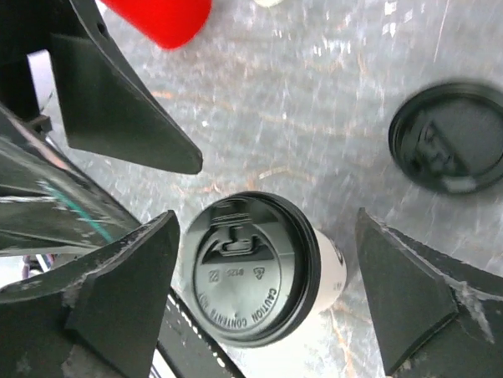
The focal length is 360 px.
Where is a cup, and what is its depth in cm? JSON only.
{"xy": [265, 271], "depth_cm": 19.3}
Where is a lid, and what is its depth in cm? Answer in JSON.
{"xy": [459, 130], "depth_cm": 27.4}
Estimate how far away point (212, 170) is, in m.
0.395
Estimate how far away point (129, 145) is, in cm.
19.3
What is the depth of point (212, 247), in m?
0.213
